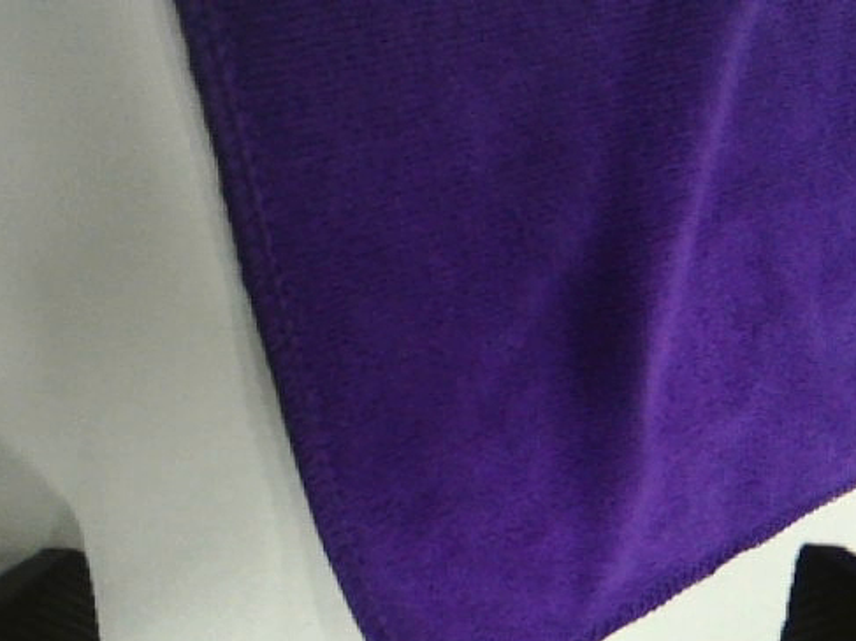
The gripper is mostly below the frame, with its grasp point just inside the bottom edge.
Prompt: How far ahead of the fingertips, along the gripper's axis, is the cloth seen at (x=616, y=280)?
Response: Around 5.1 centimetres forward.

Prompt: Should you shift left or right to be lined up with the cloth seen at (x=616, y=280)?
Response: right

